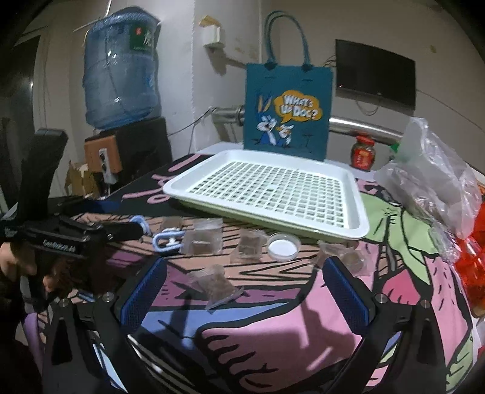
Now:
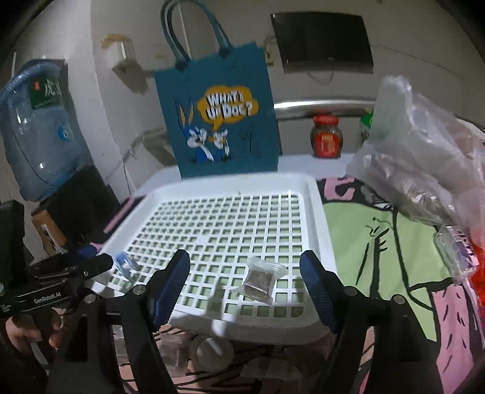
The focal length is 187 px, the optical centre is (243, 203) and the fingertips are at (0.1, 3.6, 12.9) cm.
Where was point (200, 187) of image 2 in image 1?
[266, 158]
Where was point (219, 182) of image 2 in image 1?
[283, 158]
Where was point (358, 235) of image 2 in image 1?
[376, 212]
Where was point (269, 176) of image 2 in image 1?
[320, 164]
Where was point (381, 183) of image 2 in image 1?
[396, 187]
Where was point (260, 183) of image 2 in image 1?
[313, 166]
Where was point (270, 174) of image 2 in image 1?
[321, 163]
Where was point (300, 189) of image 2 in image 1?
[341, 178]
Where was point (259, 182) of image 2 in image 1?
[313, 166]
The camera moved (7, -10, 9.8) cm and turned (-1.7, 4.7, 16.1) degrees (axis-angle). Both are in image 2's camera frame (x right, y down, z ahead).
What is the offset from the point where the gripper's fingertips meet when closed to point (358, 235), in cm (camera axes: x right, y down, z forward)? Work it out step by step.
In image 1: (376, 212)
Lens distortion: too large to triangulate
Estimated depth ≈ 21.1 cm
Right of the camera ≈ 15.2 cm
Down from the camera ≈ 4.2 cm
Offset = (right, down, depth) - fingertips = (15.2, 4.2, 21.1) - (0.1, 3.6, 12.9) = (15.1, 0.6, 8.2) cm
Between the fingers? no
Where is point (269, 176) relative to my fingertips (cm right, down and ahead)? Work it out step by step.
In image 1: (320, 164)
Lens distortion: too large to triangulate
Estimated depth ≈ 31.4 cm
Right of the camera = (x - centre x) · depth / focal length = (269 - 243) · 31.4 / 187 = 4.4 cm
Down from the camera = (y - centre y) · depth / focal length = (176 - 203) · 31.4 / 187 = -4.5 cm
Offset = (right, down, depth) - fingertips = (4.4, -4.5, 31.4) - (0.1, 3.6, 12.9) = (4.3, -8.1, 18.5) cm
Between the fingers? no
